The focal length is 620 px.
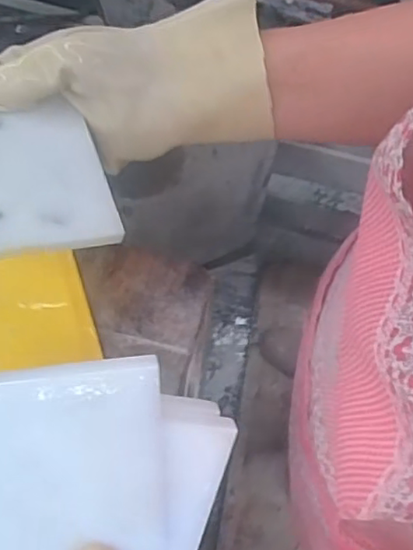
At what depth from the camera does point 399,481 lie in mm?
206

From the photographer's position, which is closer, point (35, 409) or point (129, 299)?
point (35, 409)

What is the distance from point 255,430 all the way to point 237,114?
34.78 inches

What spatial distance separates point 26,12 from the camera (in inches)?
57.02

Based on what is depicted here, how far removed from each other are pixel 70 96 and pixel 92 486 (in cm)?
19.9

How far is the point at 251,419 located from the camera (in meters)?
1.152

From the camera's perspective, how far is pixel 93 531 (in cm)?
26.4

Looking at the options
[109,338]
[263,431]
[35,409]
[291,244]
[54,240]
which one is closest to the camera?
[35,409]

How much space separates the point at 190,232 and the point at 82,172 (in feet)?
2.597

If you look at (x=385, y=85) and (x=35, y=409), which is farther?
(x=385, y=85)

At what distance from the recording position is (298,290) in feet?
4.111

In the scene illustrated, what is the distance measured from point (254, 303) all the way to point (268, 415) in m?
0.242

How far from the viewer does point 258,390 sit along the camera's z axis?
119.0cm

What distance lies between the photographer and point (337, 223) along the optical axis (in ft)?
3.932

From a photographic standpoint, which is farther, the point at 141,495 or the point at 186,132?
the point at 186,132

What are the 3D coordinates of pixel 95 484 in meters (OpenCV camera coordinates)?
(-0.047, 0.088, 0.257)

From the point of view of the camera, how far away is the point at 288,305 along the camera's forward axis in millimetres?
1239

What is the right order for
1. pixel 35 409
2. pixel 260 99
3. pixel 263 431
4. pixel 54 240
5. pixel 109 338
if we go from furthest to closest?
1. pixel 263 431
2. pixel 109 338
3. pixel 260 99
4. pixel 54 240
5. pixel 35 409

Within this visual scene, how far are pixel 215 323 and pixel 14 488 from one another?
101.7 cm

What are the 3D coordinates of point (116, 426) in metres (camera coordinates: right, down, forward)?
(-0.037, 0.062, 0.250)

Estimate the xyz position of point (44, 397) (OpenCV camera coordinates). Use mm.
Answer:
(-62, 47, 237)

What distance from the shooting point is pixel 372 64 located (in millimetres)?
321

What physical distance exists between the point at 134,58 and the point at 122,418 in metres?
0.185
